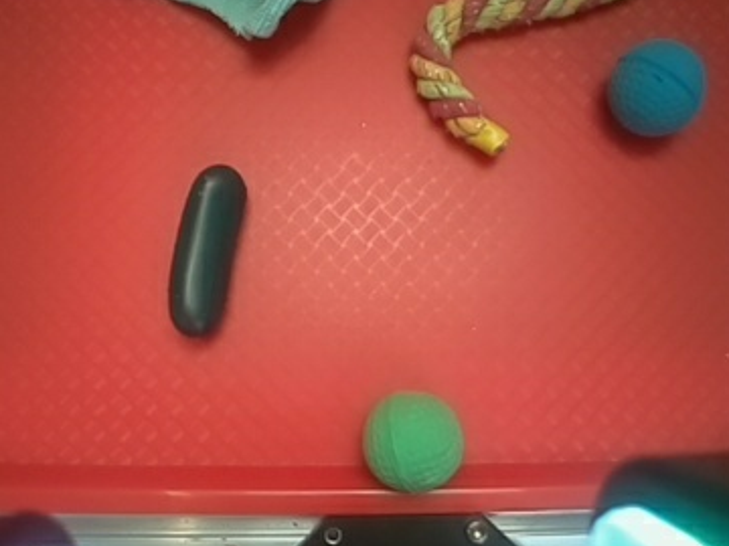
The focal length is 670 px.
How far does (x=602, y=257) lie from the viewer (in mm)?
306

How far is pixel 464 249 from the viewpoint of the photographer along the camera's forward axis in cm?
30.4

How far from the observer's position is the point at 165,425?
288 millimetres

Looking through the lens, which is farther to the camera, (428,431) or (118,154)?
(118,154)

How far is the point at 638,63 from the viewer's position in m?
0.283

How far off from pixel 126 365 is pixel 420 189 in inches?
6.04

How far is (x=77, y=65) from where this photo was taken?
1.025ft

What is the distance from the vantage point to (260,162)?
0.307m

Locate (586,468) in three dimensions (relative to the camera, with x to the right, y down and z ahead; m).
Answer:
(0.098, 0.085, 0.288)

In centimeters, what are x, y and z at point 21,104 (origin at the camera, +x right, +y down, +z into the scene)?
(-16.0, -8.0, 30.9)

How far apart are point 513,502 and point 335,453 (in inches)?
3.10

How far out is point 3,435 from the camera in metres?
0.285

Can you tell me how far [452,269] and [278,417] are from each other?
0.102m

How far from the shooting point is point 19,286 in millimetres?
295

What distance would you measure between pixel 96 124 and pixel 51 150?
24mm

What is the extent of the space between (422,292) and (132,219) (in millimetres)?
135

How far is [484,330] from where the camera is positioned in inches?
11.76

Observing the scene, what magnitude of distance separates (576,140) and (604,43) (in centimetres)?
5.1

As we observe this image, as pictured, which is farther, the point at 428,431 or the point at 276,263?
the point at 276,263

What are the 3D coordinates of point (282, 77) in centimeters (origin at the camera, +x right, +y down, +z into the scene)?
(-3.8, -9.0, 31.4)
